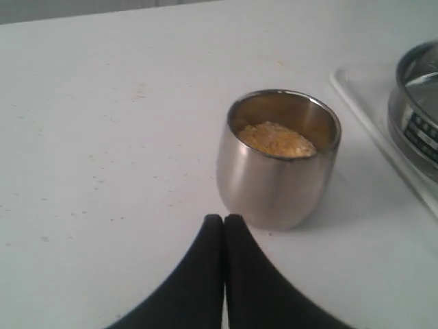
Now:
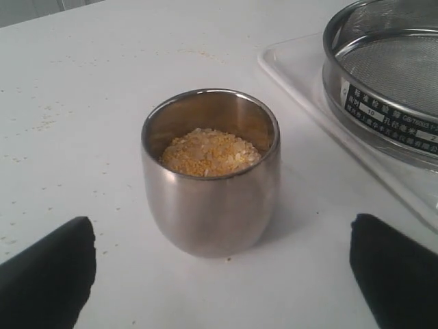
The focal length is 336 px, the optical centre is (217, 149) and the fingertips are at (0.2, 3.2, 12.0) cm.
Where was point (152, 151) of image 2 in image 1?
[230, 129]
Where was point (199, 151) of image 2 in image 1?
[266, 139]
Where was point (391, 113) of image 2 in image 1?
out of view
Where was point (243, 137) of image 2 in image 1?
[305, 136]
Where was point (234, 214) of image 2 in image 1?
[286, 193]
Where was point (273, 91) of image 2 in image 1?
[339, 107]
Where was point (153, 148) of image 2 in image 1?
[231, 127]
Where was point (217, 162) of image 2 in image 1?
[279, 152]
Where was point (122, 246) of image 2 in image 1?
[185, 204]
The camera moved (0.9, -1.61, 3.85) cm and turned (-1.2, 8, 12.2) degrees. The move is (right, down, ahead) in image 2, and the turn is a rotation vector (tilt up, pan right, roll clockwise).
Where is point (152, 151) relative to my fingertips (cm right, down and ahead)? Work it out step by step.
In image 1: (230, 129)
Lens distortion: small
Without the rotation = (230, 129) rotated by (1.2, -8, -12.2) degrees = (178, 125)
Parallax in x = 178 - 152 = 26 px
Pixels from centre = 178 - 217 = -39 px
Depth = (focal length × move right - pixels from centre × move ahead) / parallax = (336 × 0.9 - (-39) × 3.85) / 26 = (302.4 - (-150.15)) / 26 = 452.55 / 26 = 17.4 cm
Right of the camera = (x - centre x) × depth / focal length = (152 - 217) × 17.4 / 336 = -3.4 cm
Down from the camera = (y - centre y) × depth / focal length = (151 - 149) × 17.4 / 336 = 0.1 cm
From the fingertips = (right, down, depth) - fingertips = (-3.4, 0.1, 17.4) - (0.2, 3.2, 12.0) = (-3.6, -3.1, 5.4) cm
If I closed now, would that point be between the fingertips? no
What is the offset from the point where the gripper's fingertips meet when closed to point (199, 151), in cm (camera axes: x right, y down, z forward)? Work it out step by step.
In image 1: (266, 139)
Lens distortion: small
Without the rotation = (266, 139) rotated by (1.2, -8, -12.2) degrees = (215, 127)
Parallax in y = 127 - 151 = -24 px
Pixels from centre = 127 - 149 = -22 px
Depth = (focal length × move down - pixels from centre × move ahead) / parallax = (336 × (-1.61) - (-22) × 3.85) / (-24) = (-540.96 - (-84.7)) / (-24) = -456.26 / (-24) = 19.0 cm
Right of the camera = (x - centre x) × depth / focal length = (199 - 217) × 19.0 / 336 = -1.0 cm
Down from the camera = (y - centre y) × depth / focal length = (151 - 149) × 19.0 / 336 = 0.1 cm
From the fingertips = (right, down, depth) - fingertips = (-1.0, 0.1, 19.0) - (0.2, 3.2, 12.0) = (-1.2, -3.1, 7.0) cm
If I closed now, would that point be between the fingertips? no
